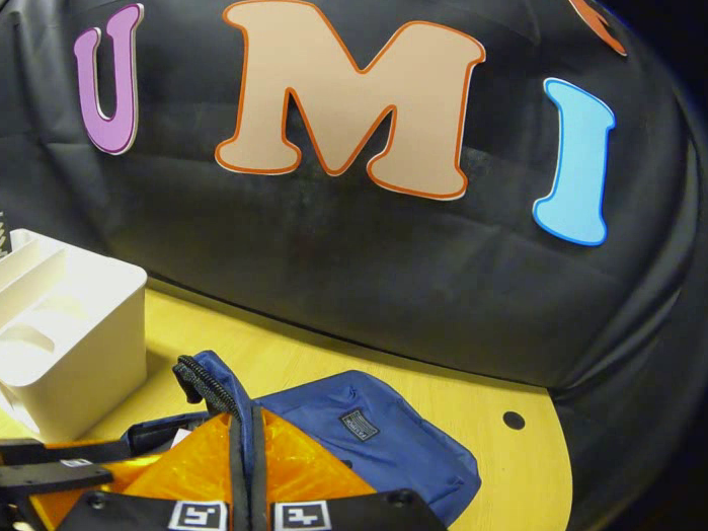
what is distance of the white bookshelf seen at x=59, y=346 to the camera
a) 21 centimeters
b) 43 centimeters
a)
what is distance of point x=331, y=56 to the camera
a) 74 centimeters
b) 35 centimeters
c) 17 centimeters
b)
what is distance of point x=338, y=418 to the camera
a) 21 centimeters
b) 38 centimeters
b)
what is distance of point x=102, y=370 to the camera
a) 14 centimeters
b) 57 centimeters
c) 28 centimeters
d) 118 centimeters
c)
what is distance of point x=297, y=407 to the camera
a) 89 centimeters
b) 39 centimeters
c) 133 centimeters
d) 59 centimeters
b)
what is distance of point x=396, y=383 to the camera
a) 28 centimeters
b) 57 centimeters
b)
checking depth order, point x=494, y=372 or point x=137, y=386 nearer the camera?
a) point x=494, y=372
b) point x=137, y=386
b)
dist the white bookshelf seen at x=59, y=346 to point x=331, y=56?
a) 50 centimeters
b) 78 centimeters
a)
